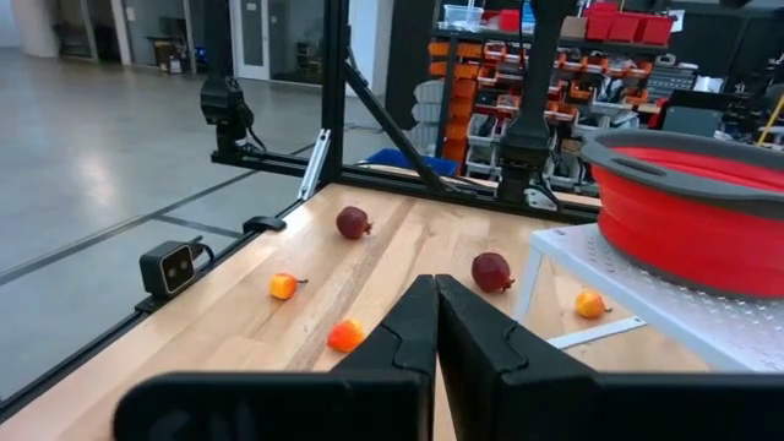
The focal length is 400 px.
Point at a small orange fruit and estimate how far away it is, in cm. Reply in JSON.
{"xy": [347, 336], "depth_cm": 37.3}
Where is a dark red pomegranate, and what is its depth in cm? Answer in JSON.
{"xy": [491, 273], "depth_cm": 48.1}
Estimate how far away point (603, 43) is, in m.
2.047
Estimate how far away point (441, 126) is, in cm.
289.5
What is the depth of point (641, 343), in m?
0.427
